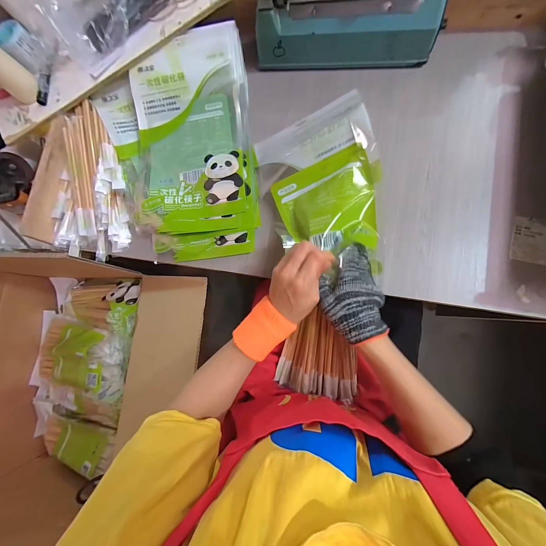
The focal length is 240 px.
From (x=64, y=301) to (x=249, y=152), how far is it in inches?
24.36

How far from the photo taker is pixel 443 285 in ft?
1.258

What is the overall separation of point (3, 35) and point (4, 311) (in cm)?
54.6

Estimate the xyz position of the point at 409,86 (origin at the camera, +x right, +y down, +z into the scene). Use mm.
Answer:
(246, -336, 438)

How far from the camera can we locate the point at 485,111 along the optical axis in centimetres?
40.9

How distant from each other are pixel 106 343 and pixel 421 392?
0.615m

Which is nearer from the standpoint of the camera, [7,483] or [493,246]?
[493,246]

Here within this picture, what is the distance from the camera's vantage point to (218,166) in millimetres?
445

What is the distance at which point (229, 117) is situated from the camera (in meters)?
0.455

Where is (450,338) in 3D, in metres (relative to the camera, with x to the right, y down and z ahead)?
(0.565, 0.208, 0.773)

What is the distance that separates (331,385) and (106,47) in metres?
0.722

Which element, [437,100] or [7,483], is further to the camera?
[7,483]

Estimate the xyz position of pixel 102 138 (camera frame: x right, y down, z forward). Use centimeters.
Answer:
(-32.4, -25.7, 46.3)

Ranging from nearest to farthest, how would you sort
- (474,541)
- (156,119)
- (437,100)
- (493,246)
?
(474,541)
(493,246)
(437,100)
(156,119)

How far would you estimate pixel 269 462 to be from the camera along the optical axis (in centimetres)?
21.0

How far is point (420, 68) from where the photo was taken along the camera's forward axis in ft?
1.461

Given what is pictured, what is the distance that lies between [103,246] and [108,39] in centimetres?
37.1

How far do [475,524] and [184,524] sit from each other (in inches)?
8.14

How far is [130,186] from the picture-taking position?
1.482 ft

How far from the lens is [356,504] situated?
8.05 inches

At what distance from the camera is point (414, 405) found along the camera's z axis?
0.293 meters

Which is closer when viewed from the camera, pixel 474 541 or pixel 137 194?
pixel 474 541

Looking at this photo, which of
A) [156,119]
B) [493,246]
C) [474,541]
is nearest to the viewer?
[474,541]
